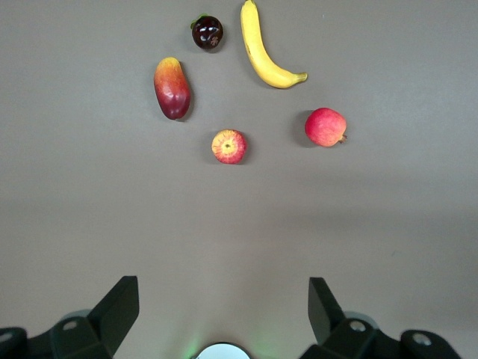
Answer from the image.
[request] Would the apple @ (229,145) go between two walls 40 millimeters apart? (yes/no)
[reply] No.
